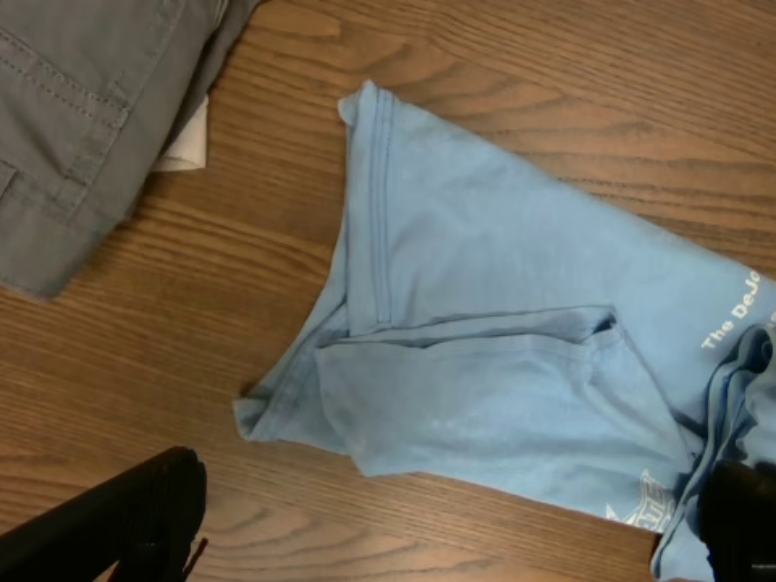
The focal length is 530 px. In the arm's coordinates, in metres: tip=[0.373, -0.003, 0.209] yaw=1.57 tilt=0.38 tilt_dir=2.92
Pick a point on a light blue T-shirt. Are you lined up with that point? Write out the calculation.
Light blue T-shirt: at (545, 356)
Spot straight below the gripper: (423, 320)
Gap right in the picture ≈ 0.071 m
Gap up in the picture ≈ -0.021 m
Picture right, in the arm's axes = (cos(yaw), sin(yaw)) = (cos(1.57), sin(1.57)) = (0.001, 1.000)
Picture up, in the arm's axes = (-sin(yaw), cos(yaw)) = (-1.000, 0.001)
Move = gap right × picture right + gap up × picture up = 0.071 × (0.001, 1.000) + (-0.021) × (-1.000, 0.001) = (0.021, 0.071) m
Target = tip + move = (0.373, -0.003) + (0.021, 0.071) = (0.394, 0.068) m
Distance to move = √(0.021² + 0.071²) = 0.074 m
Lined up (within 0.02 m)? 0.074 ≥ 0.02, so no
